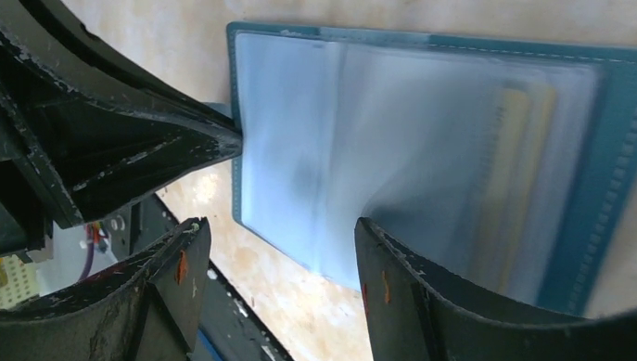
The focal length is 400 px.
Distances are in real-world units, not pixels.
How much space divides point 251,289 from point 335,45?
0.15 m

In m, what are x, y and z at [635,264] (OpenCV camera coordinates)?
(0.080, 0.021, 0.107)

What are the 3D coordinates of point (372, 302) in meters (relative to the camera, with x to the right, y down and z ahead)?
(0.016, 0.038, 0.125)

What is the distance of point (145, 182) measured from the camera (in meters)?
0.18

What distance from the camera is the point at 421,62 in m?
0.13

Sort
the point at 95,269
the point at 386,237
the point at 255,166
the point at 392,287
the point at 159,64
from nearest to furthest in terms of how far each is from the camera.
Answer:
the point at 392,287, the point at 386,237, the point at 255,166, the point at 159,64, the point at 95,269

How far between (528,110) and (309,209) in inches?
3.82

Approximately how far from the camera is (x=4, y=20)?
96 millimetres

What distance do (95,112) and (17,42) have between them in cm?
4.2

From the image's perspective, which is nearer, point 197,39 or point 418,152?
point 418,152

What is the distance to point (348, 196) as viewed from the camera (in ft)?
0.54

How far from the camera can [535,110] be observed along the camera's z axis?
111mm

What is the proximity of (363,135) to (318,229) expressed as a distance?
0.170 ft

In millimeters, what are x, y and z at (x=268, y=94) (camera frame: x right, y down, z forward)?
(-22, -38, 175)

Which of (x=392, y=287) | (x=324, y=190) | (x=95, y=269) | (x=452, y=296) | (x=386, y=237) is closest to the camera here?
(x=452, y=296)

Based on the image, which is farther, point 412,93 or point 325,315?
point 325,315

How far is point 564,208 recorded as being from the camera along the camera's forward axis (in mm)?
111

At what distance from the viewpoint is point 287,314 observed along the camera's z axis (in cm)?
21.7

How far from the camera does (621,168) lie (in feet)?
0.33

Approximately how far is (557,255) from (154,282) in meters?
0.10

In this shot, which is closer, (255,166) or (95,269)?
(255,166)

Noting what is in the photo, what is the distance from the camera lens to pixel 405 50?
13.1 centimetres

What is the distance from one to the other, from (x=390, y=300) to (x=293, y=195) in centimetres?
8.8
